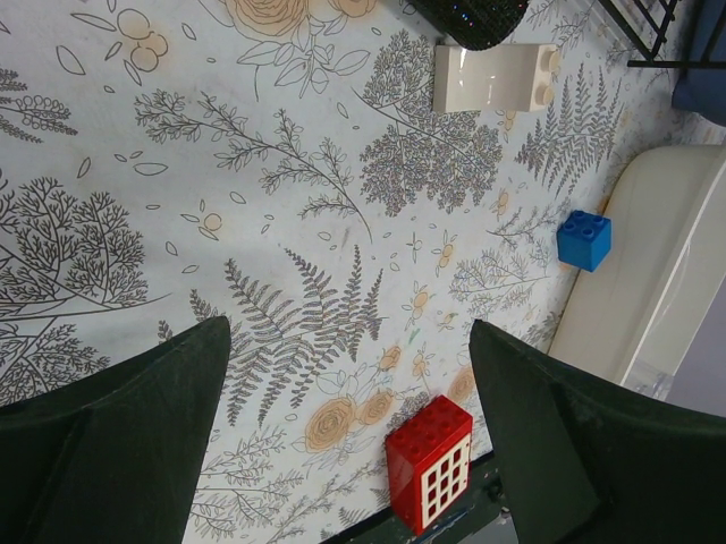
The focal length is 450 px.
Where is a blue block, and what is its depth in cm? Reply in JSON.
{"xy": [585, 232], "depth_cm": 37.3}
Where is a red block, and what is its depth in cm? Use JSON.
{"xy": [429, 450], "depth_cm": 31.9}
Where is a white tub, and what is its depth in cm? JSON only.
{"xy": [633, 314], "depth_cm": 39.5}
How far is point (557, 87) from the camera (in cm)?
30.3
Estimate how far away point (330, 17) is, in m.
0.179
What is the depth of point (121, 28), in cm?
13.7
